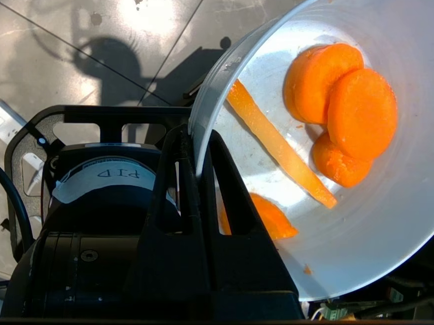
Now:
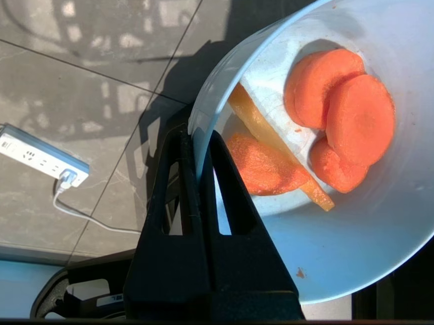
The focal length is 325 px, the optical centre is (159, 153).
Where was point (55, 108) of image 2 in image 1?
[51, 91]
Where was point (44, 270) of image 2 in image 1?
out of view
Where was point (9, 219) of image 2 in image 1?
out of view
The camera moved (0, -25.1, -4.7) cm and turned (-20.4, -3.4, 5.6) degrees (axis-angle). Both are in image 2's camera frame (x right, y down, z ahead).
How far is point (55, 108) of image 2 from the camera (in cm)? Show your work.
Same point in image 1: (51, 91)
Lens distortion: small
Without the rotation = (51, 91) rotated by (20.4, 3.4, -5.6) degrees = (47, -29)
Disparity in y = -29 - 108 = -137 px
Pixels from centre = -29 - 153 = -182 px
Depth = (focal length × move down - pixels from centre × move ahead) / disparity = (325 × (-25.1) - (-182) × (-4.7)) / (-137) = (-8157.5 - 855.4) / (-137) = -9012.9 / (-137) = 65.8 cm
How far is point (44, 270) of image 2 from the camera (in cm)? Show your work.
Same point in image 1: out of view, so can't triangulate
Estimated depth ≈ 97.0 cm
